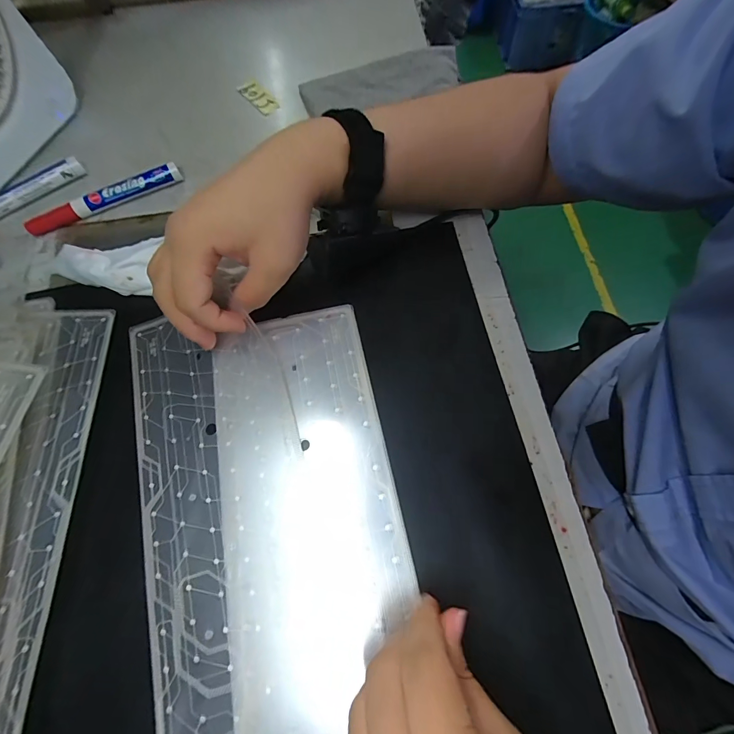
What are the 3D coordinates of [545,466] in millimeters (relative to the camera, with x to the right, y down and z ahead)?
(119, 67, 243)

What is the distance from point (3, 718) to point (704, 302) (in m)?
0.465

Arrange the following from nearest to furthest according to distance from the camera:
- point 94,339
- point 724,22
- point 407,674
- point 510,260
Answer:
1. point 407,674
2. point 724,22
3. point 94,339
4. point 510,260

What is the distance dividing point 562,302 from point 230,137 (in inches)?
48.80

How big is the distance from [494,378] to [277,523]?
0.181 meters

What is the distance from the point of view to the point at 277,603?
0.718 feet

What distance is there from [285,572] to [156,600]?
0.265 feet

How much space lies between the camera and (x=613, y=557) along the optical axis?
0.368 metres

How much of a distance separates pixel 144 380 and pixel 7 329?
93 millimetres

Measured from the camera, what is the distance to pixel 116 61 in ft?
1.363

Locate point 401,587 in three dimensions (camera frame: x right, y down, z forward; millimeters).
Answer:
(21, 132, 218)

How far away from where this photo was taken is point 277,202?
0.726 feet

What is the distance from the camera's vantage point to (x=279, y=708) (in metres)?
0.201

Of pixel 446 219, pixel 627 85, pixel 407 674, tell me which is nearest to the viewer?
pixel 407 674

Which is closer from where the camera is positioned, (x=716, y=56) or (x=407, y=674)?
(x=407, y=674)

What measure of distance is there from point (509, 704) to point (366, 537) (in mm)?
114

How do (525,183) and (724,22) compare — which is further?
(525,183)

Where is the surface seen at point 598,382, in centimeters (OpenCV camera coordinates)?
(28.4, 1.9, 44.7)

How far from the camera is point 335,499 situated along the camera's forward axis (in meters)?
0.239

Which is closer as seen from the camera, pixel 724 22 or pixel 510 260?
pixel 724 22

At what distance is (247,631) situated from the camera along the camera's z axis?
0.703 feet

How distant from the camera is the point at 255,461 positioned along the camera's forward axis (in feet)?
0.818

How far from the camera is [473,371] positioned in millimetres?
276
